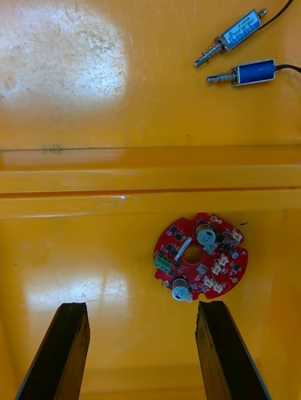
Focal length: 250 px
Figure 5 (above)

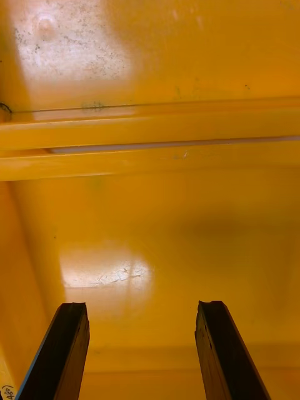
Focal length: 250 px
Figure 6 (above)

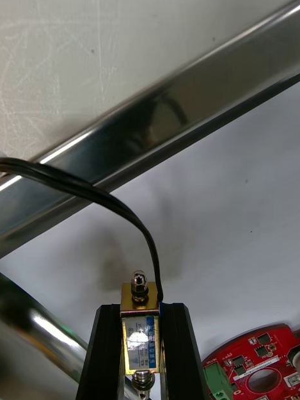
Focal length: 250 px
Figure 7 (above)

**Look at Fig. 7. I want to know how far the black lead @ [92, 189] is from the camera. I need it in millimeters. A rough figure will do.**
61 millimetres

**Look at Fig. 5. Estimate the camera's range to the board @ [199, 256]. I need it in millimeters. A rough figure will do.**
250 millimetres

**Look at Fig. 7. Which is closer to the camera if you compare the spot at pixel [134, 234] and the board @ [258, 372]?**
The spot at pixel [134, 234]

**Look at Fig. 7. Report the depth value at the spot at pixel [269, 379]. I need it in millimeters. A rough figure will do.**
151 millimetres

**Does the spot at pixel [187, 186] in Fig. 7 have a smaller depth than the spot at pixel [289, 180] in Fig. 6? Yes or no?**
Yes

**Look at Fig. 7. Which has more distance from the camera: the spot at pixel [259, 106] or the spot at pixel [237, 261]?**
The spot at pixel [237, 261]

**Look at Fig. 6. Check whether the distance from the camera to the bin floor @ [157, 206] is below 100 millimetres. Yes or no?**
No

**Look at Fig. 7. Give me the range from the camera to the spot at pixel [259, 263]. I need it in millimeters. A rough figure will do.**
118 millimetres

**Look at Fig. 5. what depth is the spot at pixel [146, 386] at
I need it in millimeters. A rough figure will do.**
309 millimetres

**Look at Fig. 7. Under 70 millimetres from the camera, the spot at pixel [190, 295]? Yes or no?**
No

